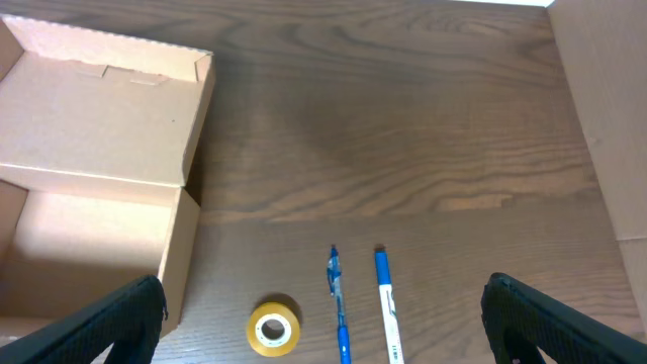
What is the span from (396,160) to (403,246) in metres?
0.12

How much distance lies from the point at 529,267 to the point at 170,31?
58.3 cm

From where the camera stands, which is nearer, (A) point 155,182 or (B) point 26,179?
(A) point 155,182

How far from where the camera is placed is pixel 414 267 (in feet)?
1.36

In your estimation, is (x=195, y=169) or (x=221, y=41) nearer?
(x=195, y=169)

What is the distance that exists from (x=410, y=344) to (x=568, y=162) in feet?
1.20

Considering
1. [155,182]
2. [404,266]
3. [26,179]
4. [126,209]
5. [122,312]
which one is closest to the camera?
[122,312]

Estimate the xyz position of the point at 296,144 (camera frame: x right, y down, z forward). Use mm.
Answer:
(-31, -47, 432)

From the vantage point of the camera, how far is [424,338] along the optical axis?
0.39 m

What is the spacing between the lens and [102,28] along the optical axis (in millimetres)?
428

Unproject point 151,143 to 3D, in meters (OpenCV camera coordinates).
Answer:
(-0.162, -0.035, 0.312)

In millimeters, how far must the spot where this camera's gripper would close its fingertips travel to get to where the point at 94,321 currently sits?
55

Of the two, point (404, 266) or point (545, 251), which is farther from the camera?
point (545, 251)

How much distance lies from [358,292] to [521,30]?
1.680ft

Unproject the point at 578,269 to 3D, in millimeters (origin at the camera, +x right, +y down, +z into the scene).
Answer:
(359, 124, 452)

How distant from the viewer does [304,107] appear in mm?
447

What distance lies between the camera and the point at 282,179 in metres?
0.42

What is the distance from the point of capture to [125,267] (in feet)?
1.18

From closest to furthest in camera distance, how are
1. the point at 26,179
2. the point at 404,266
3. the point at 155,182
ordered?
1. the point at 155,182
2. the point at 26,179
3. the point at 404,266

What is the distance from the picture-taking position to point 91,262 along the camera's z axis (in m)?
0.35

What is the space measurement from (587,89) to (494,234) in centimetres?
28.7

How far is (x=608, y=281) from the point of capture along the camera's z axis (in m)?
0.45

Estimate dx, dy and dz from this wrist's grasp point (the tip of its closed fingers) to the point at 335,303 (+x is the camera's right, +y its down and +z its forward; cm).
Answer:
(1.7, 11.1, 29.3)

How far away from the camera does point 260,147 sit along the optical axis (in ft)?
1.39

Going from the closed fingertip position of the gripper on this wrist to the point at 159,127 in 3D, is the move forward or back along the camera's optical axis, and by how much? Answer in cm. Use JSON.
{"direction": "forward", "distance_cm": 22.6}

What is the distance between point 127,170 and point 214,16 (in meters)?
0.28

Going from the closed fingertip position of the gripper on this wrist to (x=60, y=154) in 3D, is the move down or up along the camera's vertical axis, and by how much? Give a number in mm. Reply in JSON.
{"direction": "up", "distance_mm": 58}
